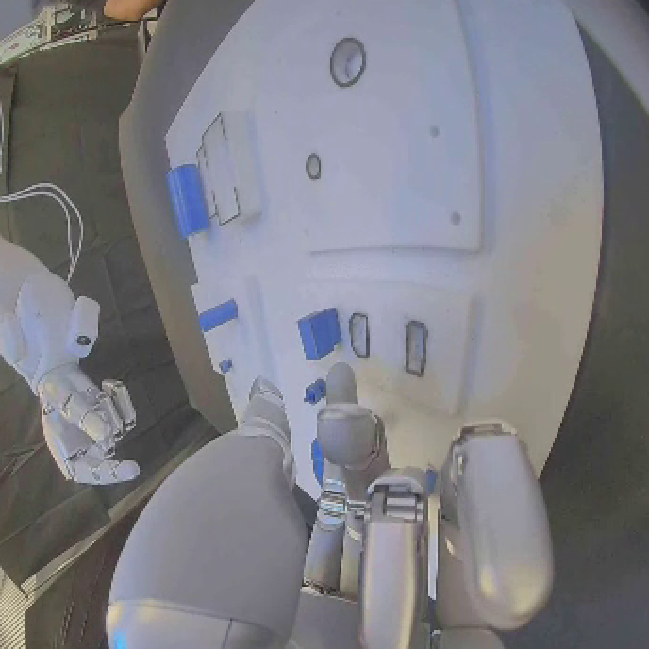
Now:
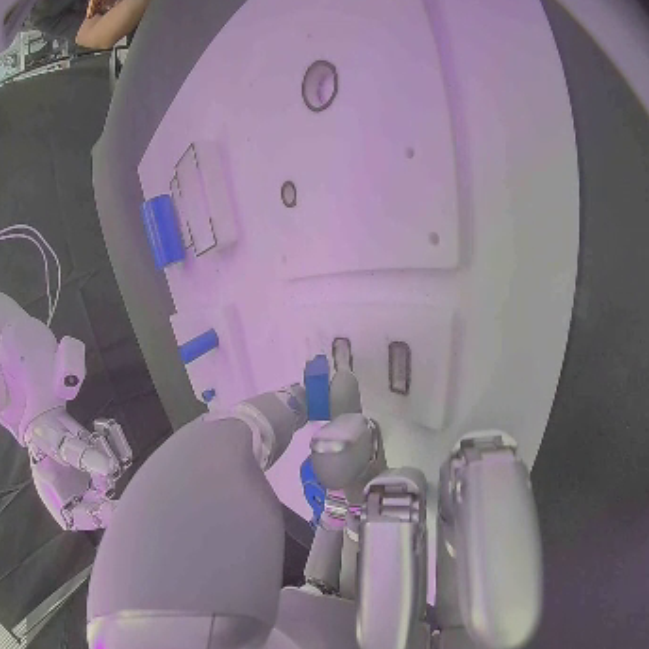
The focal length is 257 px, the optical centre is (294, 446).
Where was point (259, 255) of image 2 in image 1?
[282, 227]
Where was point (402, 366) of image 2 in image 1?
[419, 347]
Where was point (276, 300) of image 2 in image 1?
[296, 273]
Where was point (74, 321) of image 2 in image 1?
[96, 286]
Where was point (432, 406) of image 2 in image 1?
[446, 390]
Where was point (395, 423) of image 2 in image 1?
[408, 405]
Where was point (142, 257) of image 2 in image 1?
[166, 226]
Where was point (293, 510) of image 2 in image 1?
[303, 489]
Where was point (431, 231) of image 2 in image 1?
[452, 210]
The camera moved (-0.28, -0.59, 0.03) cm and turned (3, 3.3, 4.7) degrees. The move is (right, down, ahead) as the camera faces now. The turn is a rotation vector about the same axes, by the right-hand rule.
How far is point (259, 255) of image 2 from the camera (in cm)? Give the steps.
In image 1: (282, 227)
Lens distortion: too large to triangulate
Depth ≈ 16.3 cm
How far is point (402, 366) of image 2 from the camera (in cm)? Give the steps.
In image 1: (419, 347)
Lens distortion: too large to triangulate
Depth ≈ 12.4 cm
